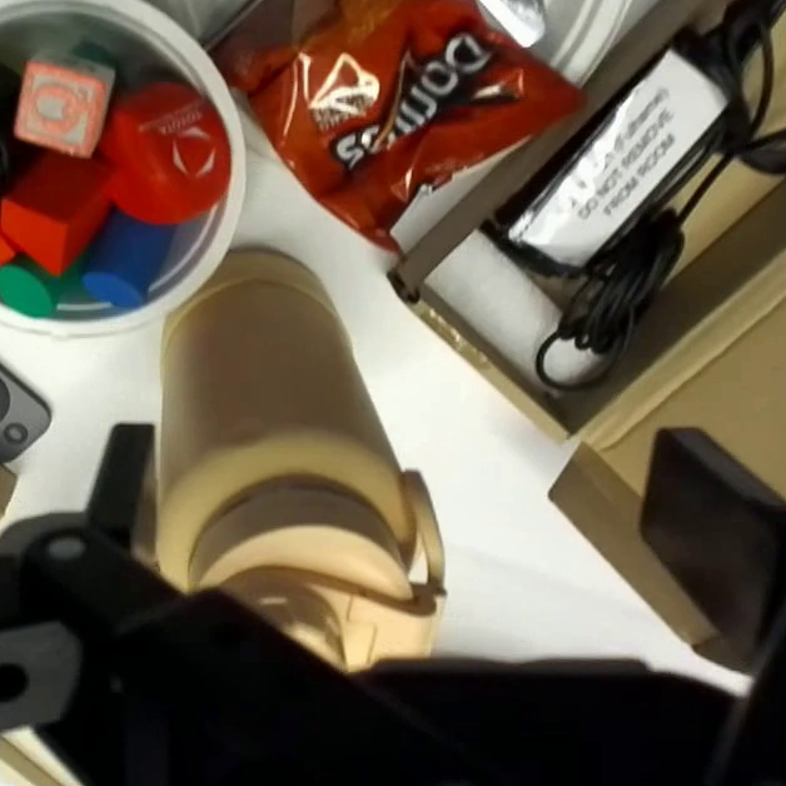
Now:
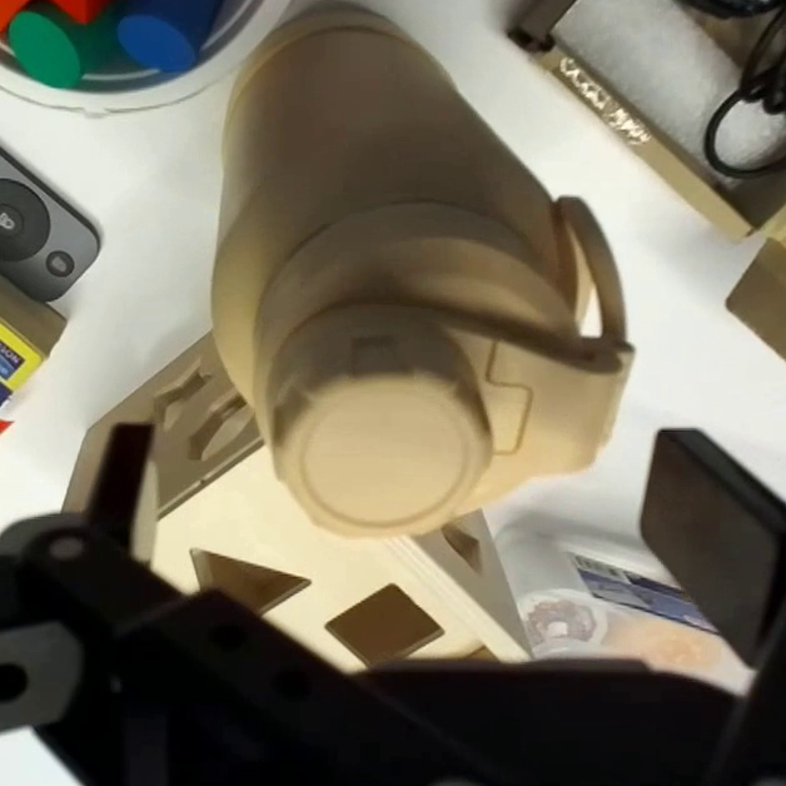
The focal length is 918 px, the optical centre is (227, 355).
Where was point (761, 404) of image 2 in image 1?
[587, 559]
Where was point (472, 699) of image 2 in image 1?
on the gripper
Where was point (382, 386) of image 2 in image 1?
hidden
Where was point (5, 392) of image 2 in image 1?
out of view
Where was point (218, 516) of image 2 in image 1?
hidden
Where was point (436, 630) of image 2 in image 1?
hidden
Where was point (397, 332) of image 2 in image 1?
[287, 594]
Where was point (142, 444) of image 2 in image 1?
on the gripper
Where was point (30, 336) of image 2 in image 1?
out of view
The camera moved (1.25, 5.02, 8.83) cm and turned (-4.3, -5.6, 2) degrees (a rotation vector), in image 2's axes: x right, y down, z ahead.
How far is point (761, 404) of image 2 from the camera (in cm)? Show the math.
Same point in image 1: (587, 559)
Lens distortion: small
With the camera's turn undone = (587, 559) rotated by (4.3, 5.6, -2) degrees = (695, 481)
Shift in y = 481 − 404 = 77 px
Pixels from centre = 481 − 355 = 126 px
Depth = (focal length × move down − pixels from centre × move ahead) ÷ shift = (918 × 5.02 − 126 × 8.83) ÷ 77 = (4608.36 − 1112.58) ÷ 77 = 3495.78 ÷ 77 = 45.4 cm
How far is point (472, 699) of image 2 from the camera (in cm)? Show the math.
Same point in image 1: it moves with the camera, so can't triangulate
Depth ≈ 9.2 cm
